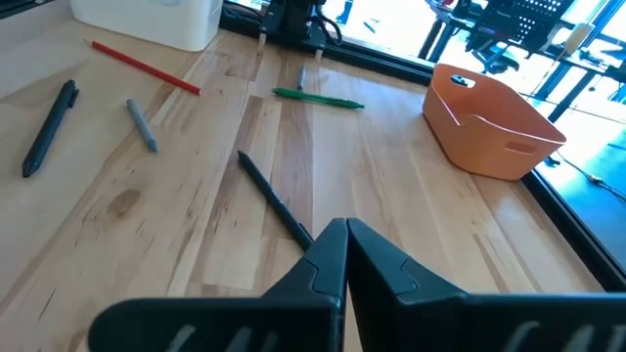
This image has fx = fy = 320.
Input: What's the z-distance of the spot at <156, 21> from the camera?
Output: 43.8 cm
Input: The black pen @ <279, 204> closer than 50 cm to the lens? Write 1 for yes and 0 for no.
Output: 1
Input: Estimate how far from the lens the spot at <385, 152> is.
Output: 41.4 cm
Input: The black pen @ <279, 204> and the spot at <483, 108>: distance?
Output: 44.5 cm
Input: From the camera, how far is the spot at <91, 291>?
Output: 19.1 cm
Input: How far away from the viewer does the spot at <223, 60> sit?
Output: 48.0 cm
